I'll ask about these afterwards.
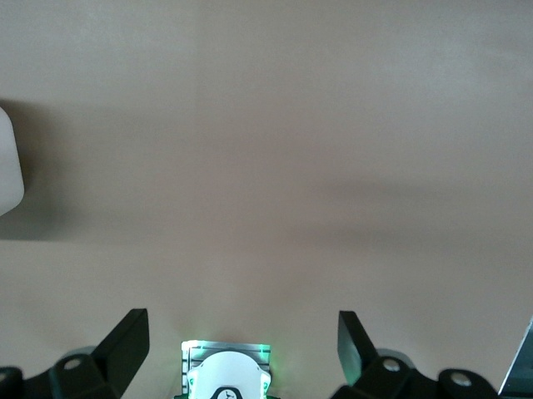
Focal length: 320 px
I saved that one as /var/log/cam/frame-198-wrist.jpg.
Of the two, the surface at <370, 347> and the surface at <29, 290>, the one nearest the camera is the surface at <370, 347>.
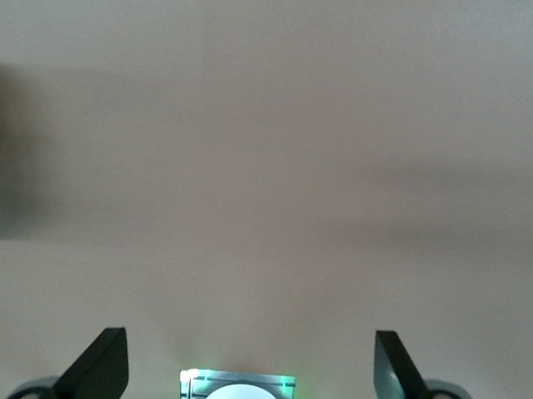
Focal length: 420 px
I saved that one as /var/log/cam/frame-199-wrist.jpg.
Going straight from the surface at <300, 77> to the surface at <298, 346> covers 0.433 m.
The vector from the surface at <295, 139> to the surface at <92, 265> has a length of 0.368 m.
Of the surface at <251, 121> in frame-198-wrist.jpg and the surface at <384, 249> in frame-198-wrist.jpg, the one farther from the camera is the surface at <384, 249> in frame-198-wrist.jpg.
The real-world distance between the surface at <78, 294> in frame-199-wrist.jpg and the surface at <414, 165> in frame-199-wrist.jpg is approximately 0.552 m.
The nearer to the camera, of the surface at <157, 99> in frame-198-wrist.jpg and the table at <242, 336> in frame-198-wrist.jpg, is the surface at <157, 99> in frame-198-wrist.jpg.
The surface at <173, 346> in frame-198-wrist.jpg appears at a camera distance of 0.710 m.
